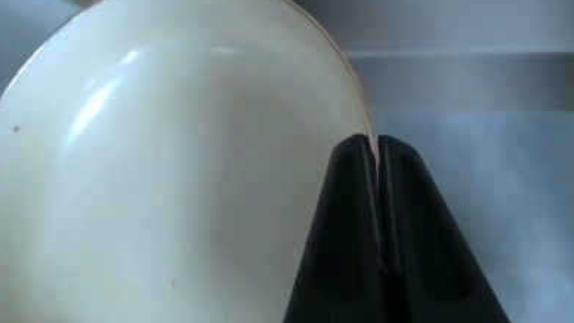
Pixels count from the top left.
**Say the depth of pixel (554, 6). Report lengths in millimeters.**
Approx. 473 millimeters

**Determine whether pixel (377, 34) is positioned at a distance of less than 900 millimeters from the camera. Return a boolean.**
True

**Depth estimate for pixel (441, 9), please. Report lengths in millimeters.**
Approx. 523 millimeters

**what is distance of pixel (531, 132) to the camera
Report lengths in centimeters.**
Approx. 84.1 centimeters

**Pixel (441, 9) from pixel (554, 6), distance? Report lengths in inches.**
Approx. 4.6 inches

